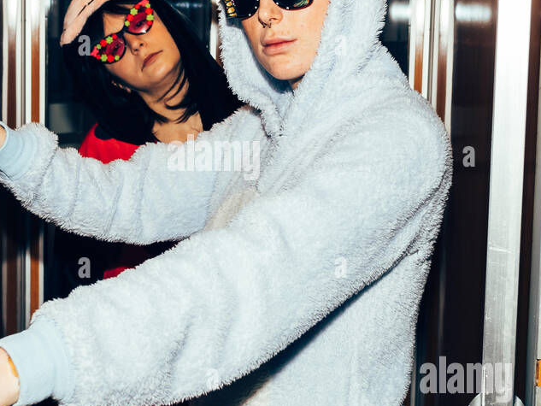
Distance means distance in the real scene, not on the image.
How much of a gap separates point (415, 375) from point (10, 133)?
4.84 feet

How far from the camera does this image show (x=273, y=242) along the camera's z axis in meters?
1.05

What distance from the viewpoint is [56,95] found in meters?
2.51

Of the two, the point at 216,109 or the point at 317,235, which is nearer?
the point at 317,235

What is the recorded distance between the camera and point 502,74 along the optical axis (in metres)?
1.38

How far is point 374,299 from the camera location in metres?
1.37

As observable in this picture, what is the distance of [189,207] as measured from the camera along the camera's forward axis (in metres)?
1.84

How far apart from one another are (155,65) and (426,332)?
1066mm

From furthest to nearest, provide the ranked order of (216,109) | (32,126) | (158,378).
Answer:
1. (216,109)
2. (32,126)
3. (158,378)

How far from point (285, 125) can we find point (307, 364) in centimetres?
41

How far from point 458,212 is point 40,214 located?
0.97m

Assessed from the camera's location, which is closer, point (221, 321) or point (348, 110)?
point (221, 321)

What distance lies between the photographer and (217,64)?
2.45m

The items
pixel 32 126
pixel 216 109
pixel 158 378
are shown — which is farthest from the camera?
pixel 216 109

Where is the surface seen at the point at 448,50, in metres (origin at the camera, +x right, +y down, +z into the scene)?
(0.48, -0.41, 2.31)

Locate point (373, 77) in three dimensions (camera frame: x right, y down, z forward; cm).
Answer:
(17, -20, 139)

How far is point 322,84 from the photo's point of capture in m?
1.40

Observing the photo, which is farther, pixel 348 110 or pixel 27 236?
pixel 27 236

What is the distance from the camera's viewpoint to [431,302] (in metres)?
2.38

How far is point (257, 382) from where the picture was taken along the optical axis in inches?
55.9

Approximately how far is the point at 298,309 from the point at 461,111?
1.08 m

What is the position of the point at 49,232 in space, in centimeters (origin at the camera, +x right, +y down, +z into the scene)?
(-68, 9, 258)

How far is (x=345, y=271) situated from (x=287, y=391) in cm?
32
